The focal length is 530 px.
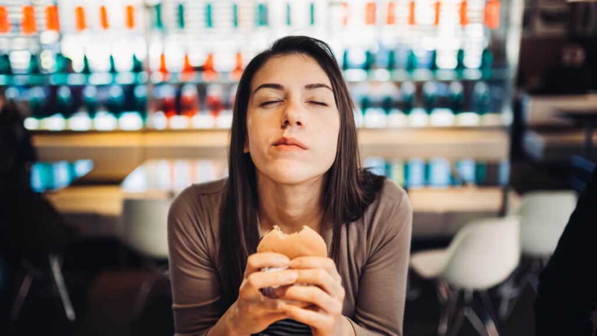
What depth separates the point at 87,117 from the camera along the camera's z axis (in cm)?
466

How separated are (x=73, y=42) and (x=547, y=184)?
15.8 feet

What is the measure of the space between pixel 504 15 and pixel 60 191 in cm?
370

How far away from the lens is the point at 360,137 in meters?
4.55

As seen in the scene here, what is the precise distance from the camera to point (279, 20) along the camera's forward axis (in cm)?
453

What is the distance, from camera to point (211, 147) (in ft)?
14.8

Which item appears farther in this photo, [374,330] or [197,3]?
[197,3]

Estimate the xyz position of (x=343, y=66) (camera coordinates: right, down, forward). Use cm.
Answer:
(38, -86, 454)

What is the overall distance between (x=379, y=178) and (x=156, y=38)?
3759 mm

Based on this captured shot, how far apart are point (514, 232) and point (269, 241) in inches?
74.9

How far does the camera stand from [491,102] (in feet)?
15.8

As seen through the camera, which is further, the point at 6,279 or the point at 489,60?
the point at 489,60

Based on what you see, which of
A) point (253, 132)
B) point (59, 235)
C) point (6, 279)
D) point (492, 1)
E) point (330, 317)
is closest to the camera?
point (330, 317)

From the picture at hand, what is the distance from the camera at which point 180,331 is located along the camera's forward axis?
1.14 metres

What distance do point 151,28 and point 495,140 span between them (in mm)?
3081

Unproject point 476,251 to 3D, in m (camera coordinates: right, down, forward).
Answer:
(0.82, 0.39, 2.47)

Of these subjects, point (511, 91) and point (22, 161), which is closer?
point (22, 161)

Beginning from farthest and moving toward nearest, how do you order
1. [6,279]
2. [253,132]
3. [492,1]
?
[492,1]
[6,279]
[253,132]

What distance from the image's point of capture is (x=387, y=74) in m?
4.57

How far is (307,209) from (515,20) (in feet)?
12.8

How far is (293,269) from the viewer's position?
0.83 metres

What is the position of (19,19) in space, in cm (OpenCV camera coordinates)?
(-236, -126, 452)

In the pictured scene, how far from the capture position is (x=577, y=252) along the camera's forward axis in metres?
0.88
